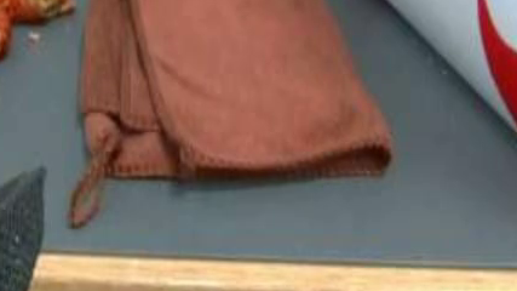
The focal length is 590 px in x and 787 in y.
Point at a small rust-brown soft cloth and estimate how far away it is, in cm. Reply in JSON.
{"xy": [218, 66], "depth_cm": 33.4}
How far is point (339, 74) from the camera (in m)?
0.33
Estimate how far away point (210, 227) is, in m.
0.26
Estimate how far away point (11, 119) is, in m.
0.31
